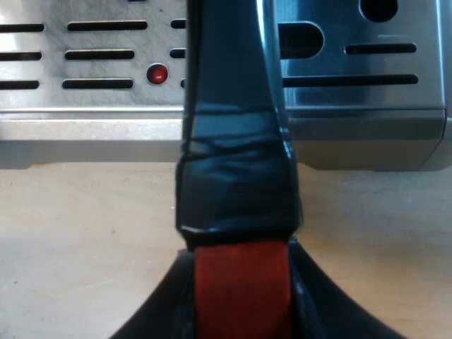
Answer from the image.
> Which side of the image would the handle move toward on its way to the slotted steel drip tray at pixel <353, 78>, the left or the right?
Right.
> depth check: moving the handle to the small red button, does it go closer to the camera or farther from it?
Farther.
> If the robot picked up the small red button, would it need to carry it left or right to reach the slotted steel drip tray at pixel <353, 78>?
Right.
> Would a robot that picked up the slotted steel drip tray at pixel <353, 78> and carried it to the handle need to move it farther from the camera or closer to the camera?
Closer.
